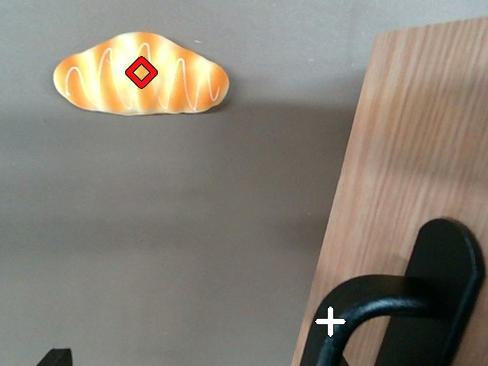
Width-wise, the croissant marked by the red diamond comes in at six centimetres.
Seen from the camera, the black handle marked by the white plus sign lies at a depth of thirteen centimetres.
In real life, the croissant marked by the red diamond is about thirteen centimetres long.
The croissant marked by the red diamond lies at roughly thirty-one centimetres from the camera.
